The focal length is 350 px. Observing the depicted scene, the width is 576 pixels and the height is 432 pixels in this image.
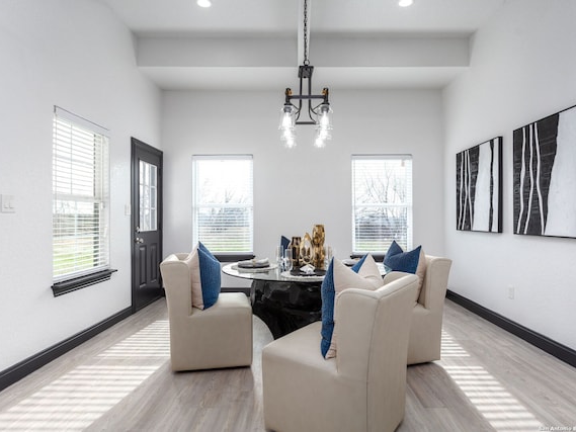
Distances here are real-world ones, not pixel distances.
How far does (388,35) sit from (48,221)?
159 inches

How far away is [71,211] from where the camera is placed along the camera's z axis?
322 centimetres

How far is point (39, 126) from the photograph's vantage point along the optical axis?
2.77 meters

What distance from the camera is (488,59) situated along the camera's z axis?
3.79 m

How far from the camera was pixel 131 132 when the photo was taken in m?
4.21

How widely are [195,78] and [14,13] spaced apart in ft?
7.43

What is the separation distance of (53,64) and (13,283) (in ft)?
5.72

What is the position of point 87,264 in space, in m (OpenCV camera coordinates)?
(-1.90, 0.46, 3.42)

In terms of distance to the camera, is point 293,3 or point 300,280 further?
point 293,3

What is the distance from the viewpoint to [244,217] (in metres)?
5.11

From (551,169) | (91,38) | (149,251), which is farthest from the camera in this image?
(149,251)

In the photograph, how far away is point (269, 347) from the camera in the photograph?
180cm

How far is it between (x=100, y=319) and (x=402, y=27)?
14.8 feet

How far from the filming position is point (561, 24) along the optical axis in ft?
8.92

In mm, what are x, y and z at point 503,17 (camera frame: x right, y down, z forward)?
(2198, -2021, 3493)

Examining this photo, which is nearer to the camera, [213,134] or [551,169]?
[551,169]

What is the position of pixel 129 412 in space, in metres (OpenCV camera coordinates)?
(-0.92, 1.14, 2.07)

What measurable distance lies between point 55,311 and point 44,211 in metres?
0.81

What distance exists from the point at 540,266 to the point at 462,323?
1020 mm

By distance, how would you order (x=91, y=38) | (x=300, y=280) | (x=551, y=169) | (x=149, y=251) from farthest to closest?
(x=149, y=251) > (x=91, y=38) > (x=551, y=169) > (x=300, y=280)

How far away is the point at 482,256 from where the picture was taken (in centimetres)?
391

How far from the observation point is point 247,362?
2614mm

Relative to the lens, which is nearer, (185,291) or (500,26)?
(185,291)
